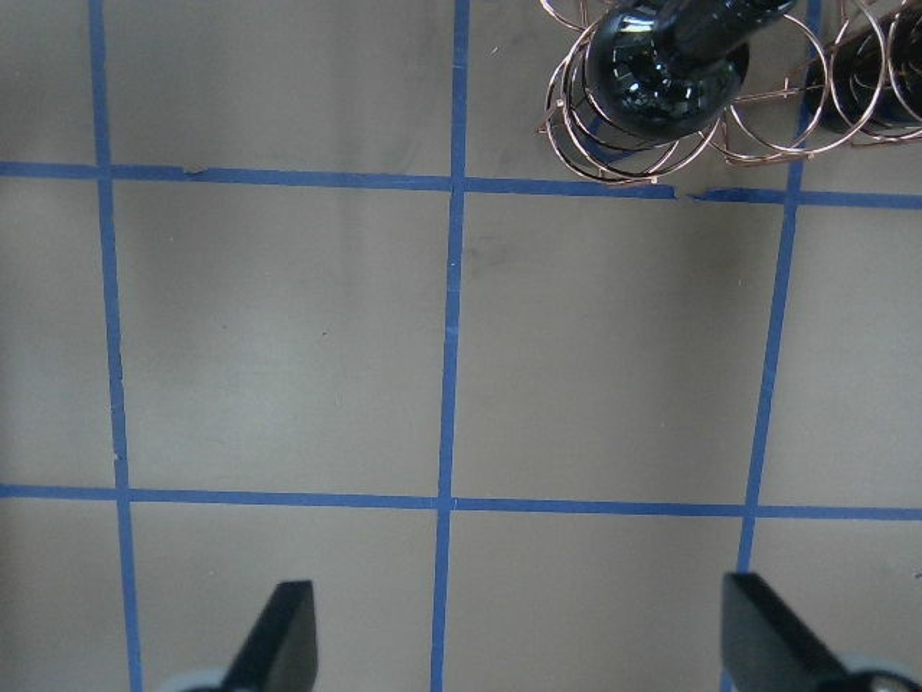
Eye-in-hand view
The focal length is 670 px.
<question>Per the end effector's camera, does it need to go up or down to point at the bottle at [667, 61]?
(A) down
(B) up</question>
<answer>(B)</answer>
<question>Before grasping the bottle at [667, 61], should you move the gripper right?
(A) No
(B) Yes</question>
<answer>(B)</answer>
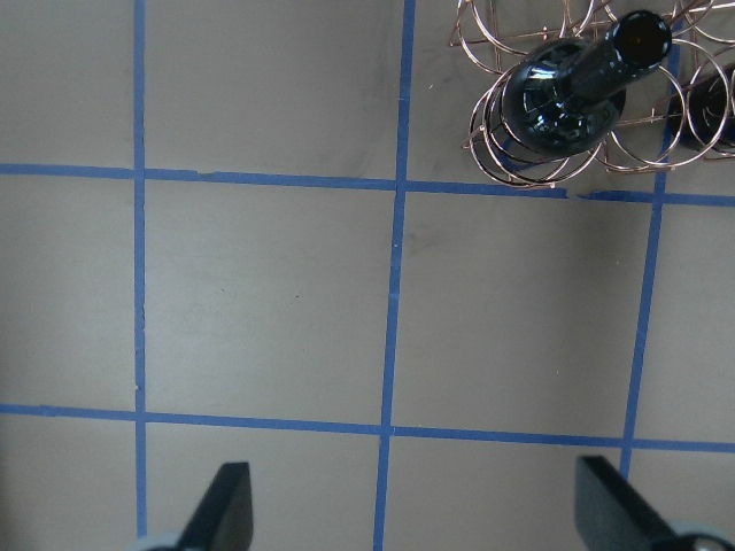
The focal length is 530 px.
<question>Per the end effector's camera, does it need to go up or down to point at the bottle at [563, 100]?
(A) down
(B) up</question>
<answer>(B)</answer>
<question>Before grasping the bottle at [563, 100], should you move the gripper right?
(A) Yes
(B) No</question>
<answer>(A)</answer>
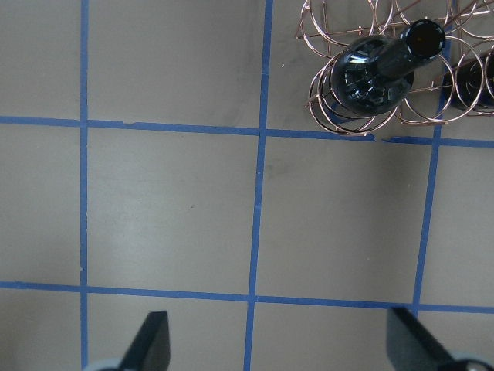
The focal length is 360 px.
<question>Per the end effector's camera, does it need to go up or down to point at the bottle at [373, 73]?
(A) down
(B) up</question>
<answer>(B)</answer>
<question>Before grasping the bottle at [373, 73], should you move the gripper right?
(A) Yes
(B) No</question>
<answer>(A)</answer>
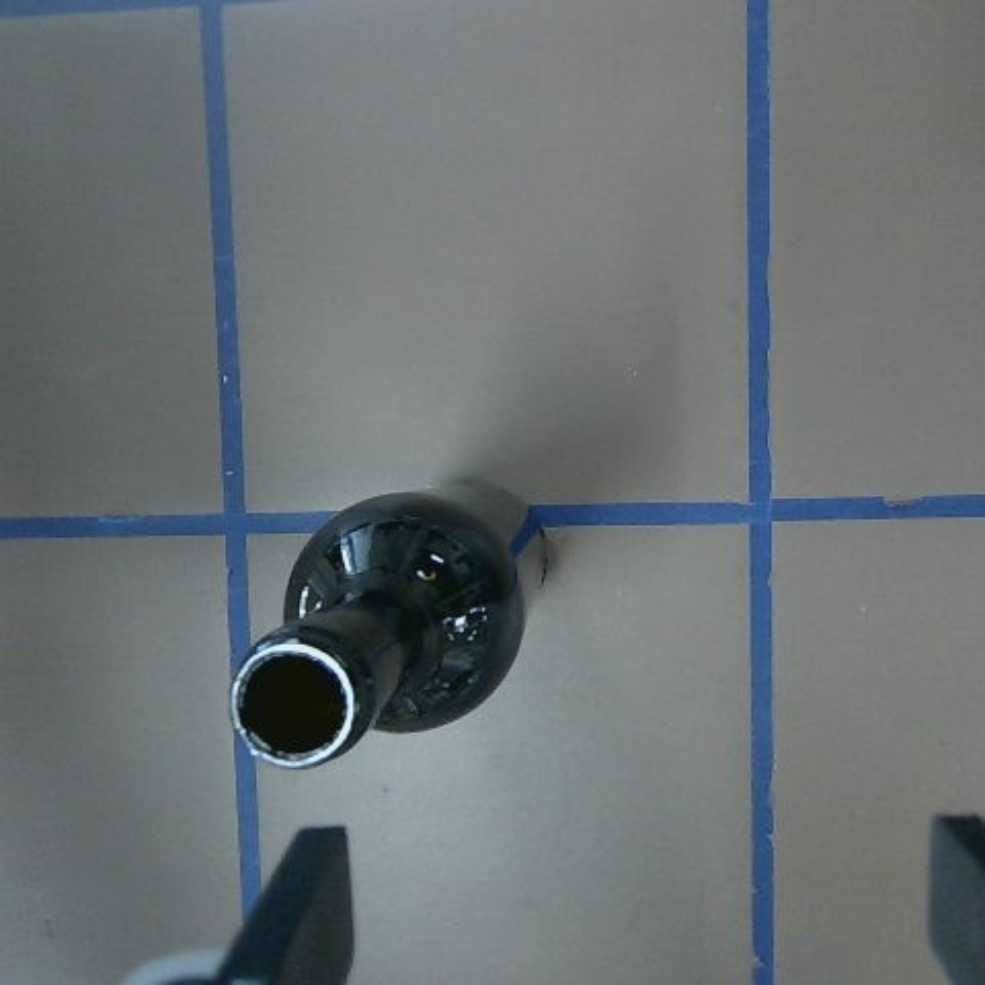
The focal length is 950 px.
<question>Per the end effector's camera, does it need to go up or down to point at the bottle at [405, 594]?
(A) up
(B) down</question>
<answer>(A)</answer>
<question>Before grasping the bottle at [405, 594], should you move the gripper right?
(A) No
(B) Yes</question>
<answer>(A)</answer>
